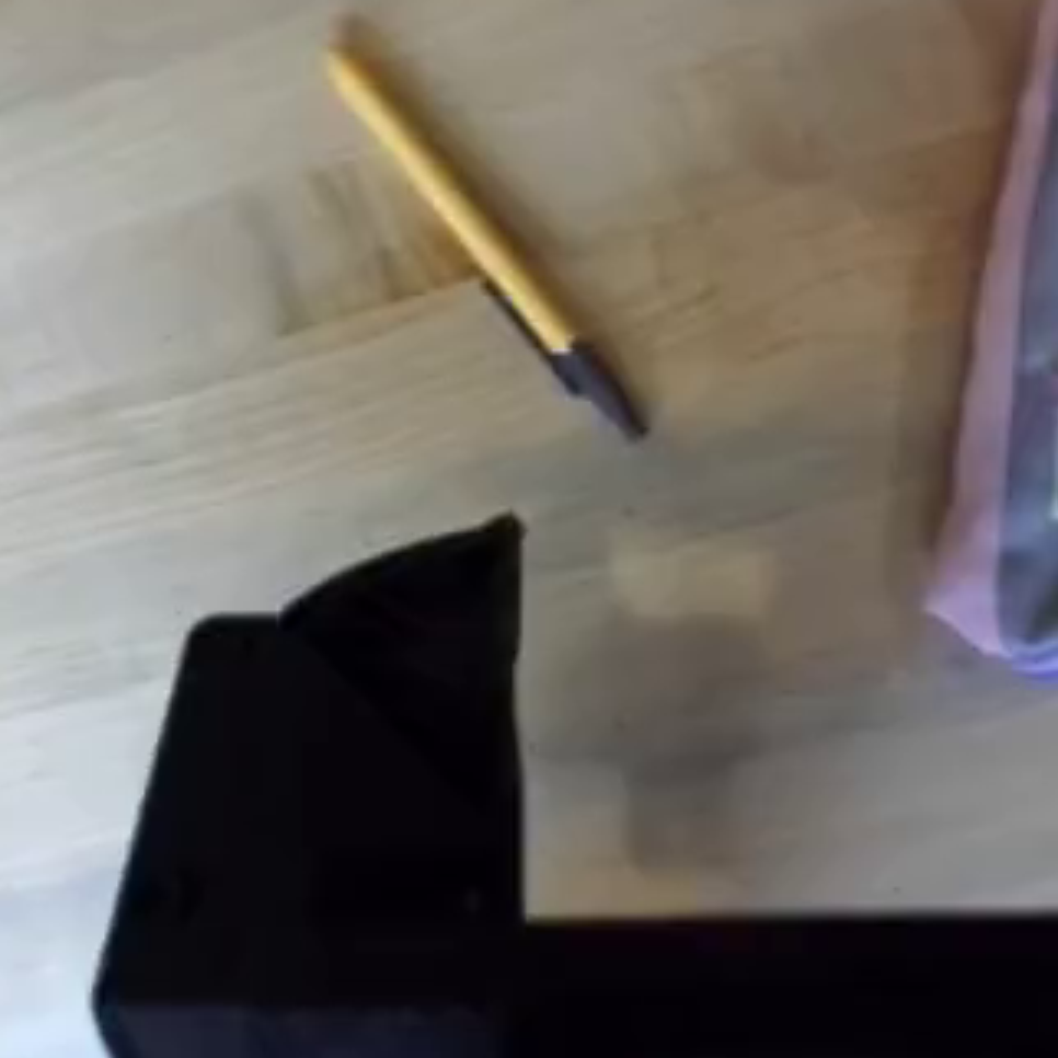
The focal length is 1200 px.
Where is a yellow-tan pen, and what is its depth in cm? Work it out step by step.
Position in the image: (514, 284)
Endpoints: (330, 50), (633, 438)
Size in pixels = sqrt((633 - 330)**2 + (438 - 50)**2) = 492 px
Real size ~ 14.8 cm
Distance = focal length * real size / size in pixels = 1200 * 14.8 / 492 = 36.1 cm
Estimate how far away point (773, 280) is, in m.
0.35
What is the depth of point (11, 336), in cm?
37.5
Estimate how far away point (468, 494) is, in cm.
35.9
